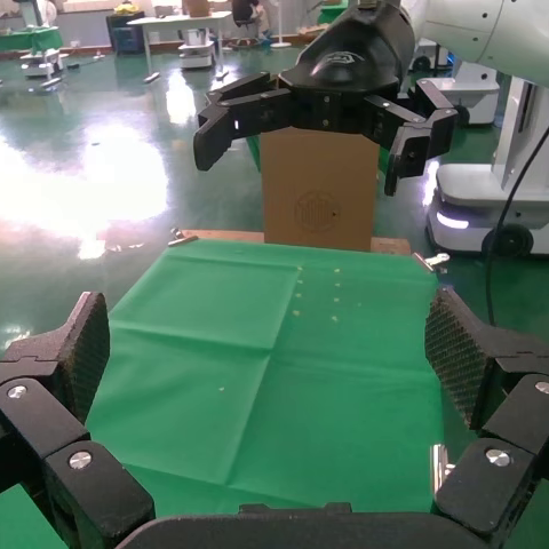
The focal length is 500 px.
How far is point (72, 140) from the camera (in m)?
3.50
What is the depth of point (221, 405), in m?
0.70
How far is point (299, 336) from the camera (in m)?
0.83
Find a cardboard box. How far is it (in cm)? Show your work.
Pixel: (319, 165)
Edge pixels: (262, 183), (375, 193)
Apparent span = sqrt((375 - 262)^2 + (193 - 183)^2) = 113 px
True span: about 34.4 cm
Distance from the camera = focal length * true span / apparent span = 500 * 34.4 / 113 = 152.2 cm
